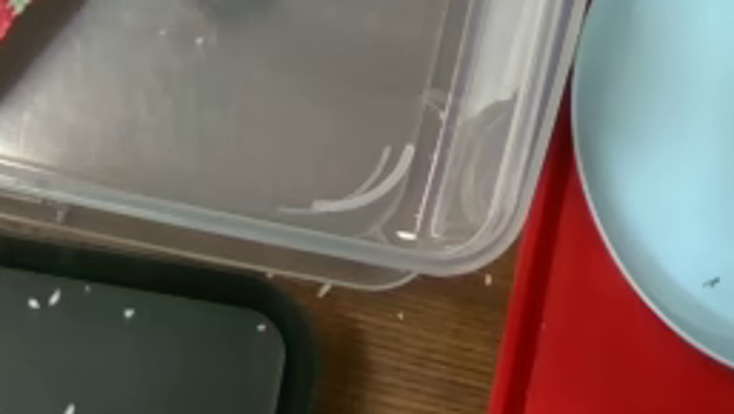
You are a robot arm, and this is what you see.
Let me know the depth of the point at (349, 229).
0.309m
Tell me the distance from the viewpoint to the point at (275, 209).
0.308m
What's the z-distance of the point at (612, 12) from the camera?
0.317m
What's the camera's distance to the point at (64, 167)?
0.306m
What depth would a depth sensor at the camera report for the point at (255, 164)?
0.309m
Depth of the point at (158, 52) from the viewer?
0.311m
